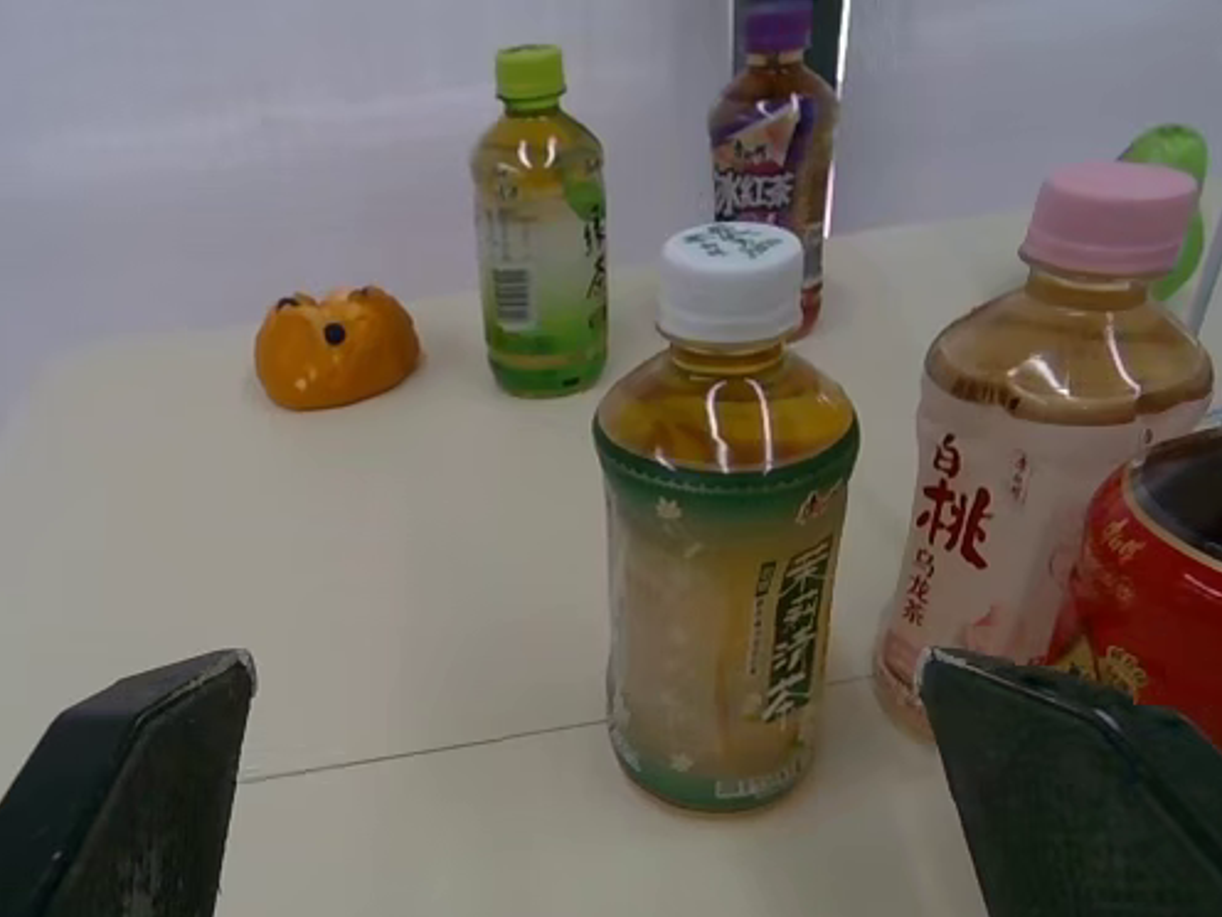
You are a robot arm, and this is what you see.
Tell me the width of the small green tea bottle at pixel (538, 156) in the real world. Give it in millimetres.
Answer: 61 millimetres
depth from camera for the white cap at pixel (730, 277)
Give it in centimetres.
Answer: 19.5 centimetres
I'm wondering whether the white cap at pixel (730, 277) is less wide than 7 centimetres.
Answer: Yes
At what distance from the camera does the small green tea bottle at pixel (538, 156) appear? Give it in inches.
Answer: 17.1 inches
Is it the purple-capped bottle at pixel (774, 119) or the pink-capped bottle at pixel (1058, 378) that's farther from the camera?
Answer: The purple-capped bottle
